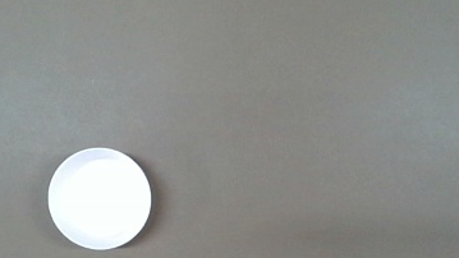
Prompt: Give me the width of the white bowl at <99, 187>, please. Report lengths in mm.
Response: 120 millimeters

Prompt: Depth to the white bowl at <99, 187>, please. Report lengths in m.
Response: 0.607 meters

